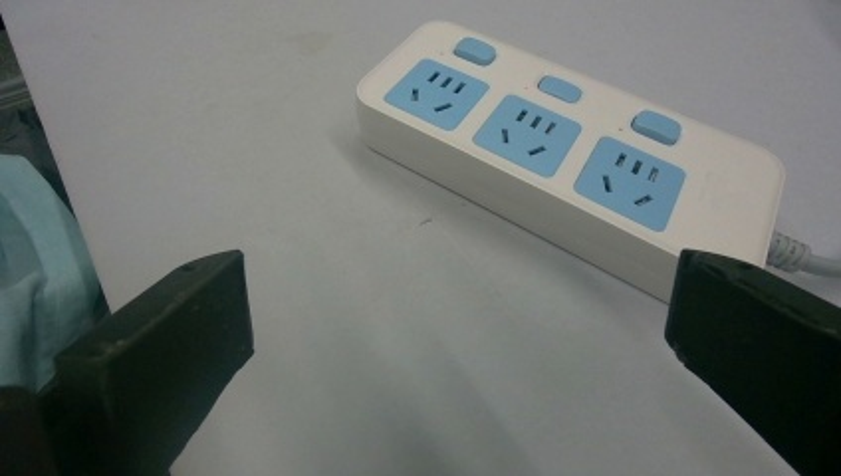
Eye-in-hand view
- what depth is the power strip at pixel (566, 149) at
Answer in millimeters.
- Maybe 165 millimeters.
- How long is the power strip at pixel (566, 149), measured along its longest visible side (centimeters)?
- It's 16.4 centimeters long.
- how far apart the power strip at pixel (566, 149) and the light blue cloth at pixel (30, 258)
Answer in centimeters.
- About 22.0 centimeters apart.
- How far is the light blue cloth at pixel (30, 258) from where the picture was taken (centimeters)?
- Close to 17.5 centimeters.
